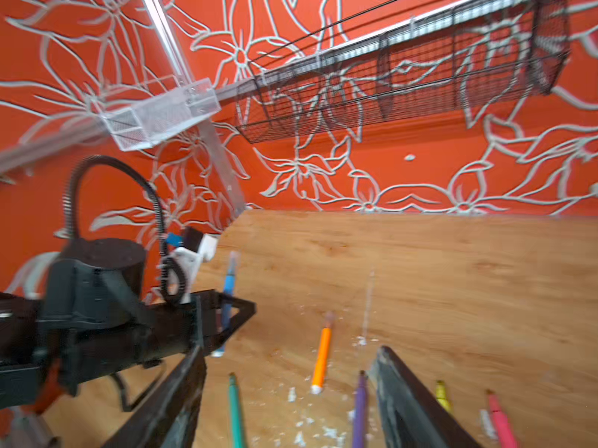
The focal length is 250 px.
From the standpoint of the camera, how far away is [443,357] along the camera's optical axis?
0.39m

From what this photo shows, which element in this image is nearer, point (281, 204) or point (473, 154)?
point (473, 154)

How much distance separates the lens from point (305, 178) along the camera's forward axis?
0.80m

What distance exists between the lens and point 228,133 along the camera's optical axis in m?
0.84

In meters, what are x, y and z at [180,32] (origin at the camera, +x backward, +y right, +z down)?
(-0.700, -0.345, -0.520)

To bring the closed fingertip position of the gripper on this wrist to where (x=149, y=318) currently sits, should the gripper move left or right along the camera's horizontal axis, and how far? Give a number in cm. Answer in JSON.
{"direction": "left", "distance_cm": 15.1}

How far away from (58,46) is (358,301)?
818mm

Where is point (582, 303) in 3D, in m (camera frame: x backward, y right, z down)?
(-0.392, 0.419, 0.110)

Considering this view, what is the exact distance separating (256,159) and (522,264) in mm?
721

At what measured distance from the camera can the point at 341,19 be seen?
521 mm

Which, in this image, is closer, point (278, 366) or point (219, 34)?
point (278, 366)

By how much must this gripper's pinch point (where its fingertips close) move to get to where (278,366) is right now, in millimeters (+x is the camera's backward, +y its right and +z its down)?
(-347, -33, 184)

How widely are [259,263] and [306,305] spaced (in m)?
0.21

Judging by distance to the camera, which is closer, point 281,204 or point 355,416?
point 355,416

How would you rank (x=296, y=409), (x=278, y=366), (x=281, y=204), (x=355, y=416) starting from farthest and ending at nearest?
(x=281, y=204) > (x=278, y=366) > (x=296, y=409) > (x=355, y=416)

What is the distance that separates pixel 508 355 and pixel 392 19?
1.871ft

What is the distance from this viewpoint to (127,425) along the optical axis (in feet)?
0.20

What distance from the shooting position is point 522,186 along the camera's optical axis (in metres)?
0.55

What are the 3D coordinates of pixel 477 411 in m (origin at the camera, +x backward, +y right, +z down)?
(-0.327, 0.221, 0.218)

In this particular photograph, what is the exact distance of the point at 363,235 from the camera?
25.73 inches

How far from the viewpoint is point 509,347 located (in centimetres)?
37.3

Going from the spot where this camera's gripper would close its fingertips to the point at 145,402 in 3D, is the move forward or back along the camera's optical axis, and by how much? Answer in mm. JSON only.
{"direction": "back", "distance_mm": 28}

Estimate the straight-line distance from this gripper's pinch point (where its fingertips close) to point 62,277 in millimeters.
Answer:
221

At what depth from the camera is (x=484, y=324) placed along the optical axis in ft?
1.33

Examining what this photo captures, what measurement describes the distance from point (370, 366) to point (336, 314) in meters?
0.11

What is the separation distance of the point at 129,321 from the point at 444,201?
2.238ft

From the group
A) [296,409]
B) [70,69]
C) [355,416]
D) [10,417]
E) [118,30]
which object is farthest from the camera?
[118,30]
